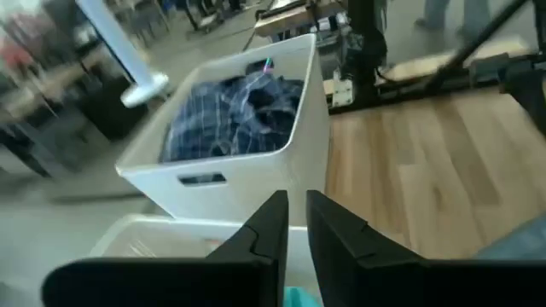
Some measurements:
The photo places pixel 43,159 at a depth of 315.9 cm.
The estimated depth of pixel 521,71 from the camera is 28.4 cm.
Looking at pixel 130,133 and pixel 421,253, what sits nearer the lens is pixel 421,253.
